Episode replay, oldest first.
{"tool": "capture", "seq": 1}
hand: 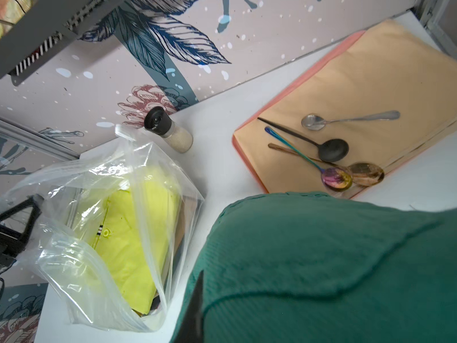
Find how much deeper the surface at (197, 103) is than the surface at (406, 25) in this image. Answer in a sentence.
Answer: I'd say 22.5cm.
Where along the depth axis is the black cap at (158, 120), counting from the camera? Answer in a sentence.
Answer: The camera is 45.7cm from the black cap at (158, 120).
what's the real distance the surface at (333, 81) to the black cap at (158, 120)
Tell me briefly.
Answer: Around 40.9cm, point to point.
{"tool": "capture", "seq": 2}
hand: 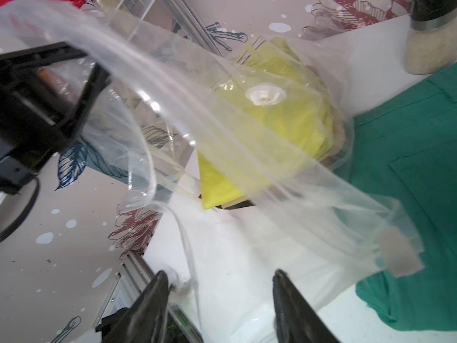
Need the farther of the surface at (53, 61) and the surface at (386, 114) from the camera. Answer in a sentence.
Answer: The surface at (386, 114) is more distant.
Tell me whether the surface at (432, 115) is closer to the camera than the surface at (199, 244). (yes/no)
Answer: Yes
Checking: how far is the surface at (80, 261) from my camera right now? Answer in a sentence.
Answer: The camera is 54.4cm from the surface at (80, 261).
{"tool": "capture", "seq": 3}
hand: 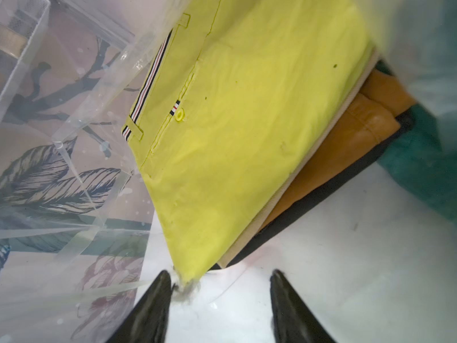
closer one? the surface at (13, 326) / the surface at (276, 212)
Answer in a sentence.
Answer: The surface at (276, 212) is closer.
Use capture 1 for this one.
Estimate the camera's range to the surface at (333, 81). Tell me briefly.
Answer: Maybe 43.5cm.
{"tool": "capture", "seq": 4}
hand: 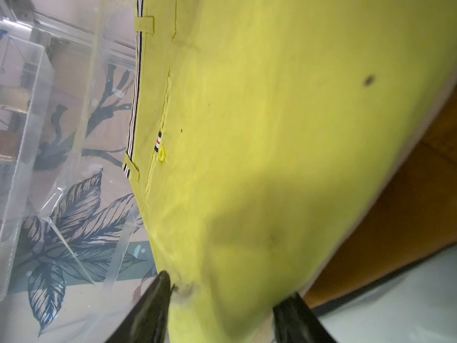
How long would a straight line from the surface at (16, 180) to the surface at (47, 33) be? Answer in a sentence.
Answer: I get 33.6cm.
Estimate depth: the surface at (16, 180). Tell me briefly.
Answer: About 30.9cm from the camera.
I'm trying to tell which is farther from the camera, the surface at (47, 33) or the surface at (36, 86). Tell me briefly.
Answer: The surface at (47, 33).
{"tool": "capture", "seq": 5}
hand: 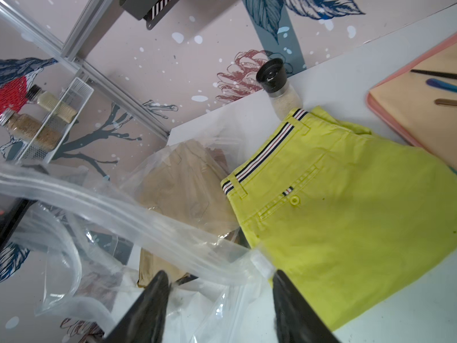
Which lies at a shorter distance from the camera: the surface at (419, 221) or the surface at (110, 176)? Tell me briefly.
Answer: Closer: the surface at (419, 221)
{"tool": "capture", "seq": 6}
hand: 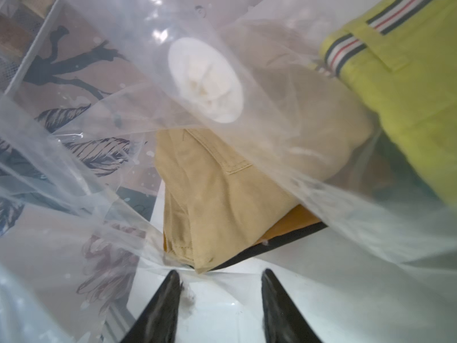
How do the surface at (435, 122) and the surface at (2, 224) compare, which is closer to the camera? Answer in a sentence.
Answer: The surface at (435, 122) is the nearer one.
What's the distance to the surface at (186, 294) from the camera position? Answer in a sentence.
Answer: The camera is 33.1cm from the surface at (186, 294).
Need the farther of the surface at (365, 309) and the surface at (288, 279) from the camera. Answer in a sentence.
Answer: The surface at (288, 279) is further away.
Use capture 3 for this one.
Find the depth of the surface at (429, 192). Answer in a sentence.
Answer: The camera is 15.1cm from the surface at (429, 192).
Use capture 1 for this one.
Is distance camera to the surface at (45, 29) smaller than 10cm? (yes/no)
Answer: No
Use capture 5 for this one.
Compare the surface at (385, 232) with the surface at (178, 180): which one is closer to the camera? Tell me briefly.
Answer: the surface at (385, 232)
